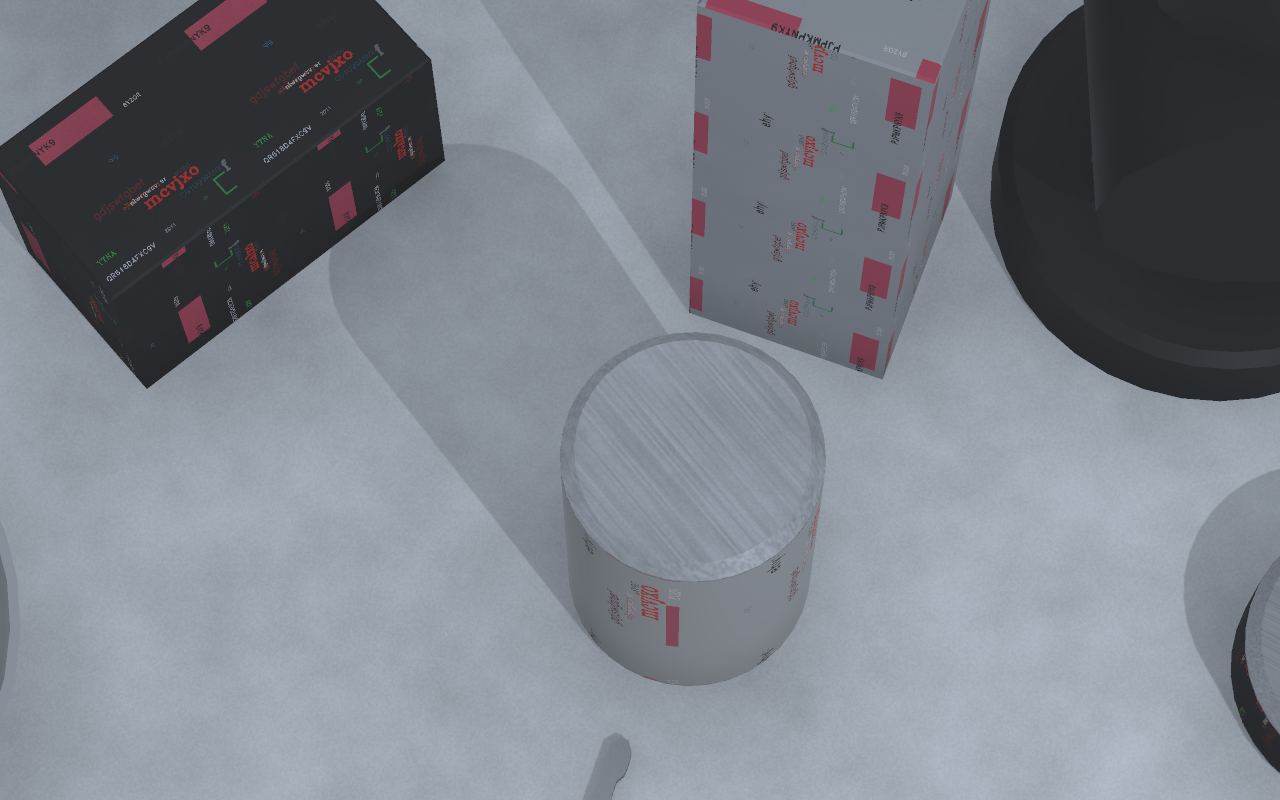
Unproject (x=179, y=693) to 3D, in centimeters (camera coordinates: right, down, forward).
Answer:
(-14.0, 8.9, 100.9)

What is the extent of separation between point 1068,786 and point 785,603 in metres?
0.11

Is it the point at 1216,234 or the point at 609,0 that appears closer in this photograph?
the point at 1216,234

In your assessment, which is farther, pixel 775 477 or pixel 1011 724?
pixel 1011 724

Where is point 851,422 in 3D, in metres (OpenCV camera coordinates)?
(0.066, 0.007, 1.040)

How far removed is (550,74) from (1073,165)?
0.17 m

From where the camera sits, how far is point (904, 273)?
97.9 cm

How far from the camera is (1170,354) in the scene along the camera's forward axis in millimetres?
1013

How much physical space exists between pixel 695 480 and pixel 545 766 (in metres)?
0.13

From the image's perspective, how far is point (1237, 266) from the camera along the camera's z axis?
0.97m

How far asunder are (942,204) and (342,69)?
0.19 meters

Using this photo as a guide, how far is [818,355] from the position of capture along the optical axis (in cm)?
104.6

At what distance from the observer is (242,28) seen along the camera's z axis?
1.01 meters

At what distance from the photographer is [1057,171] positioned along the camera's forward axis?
1.03 m

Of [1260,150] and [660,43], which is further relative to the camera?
[660,43]

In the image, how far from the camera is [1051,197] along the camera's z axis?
3.377ft

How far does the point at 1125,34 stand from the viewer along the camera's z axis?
0.92 metres
